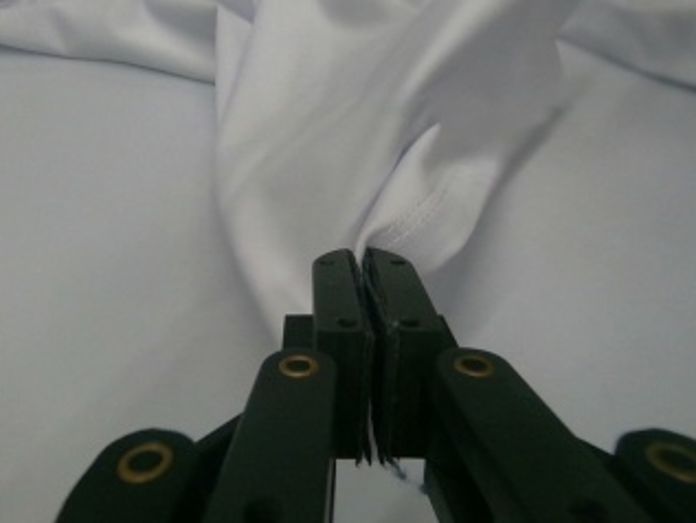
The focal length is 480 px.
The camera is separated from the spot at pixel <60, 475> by 0.135 metres.
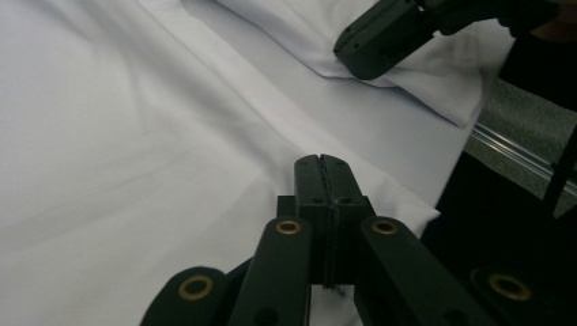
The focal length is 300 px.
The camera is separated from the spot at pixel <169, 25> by 0.159 metres.
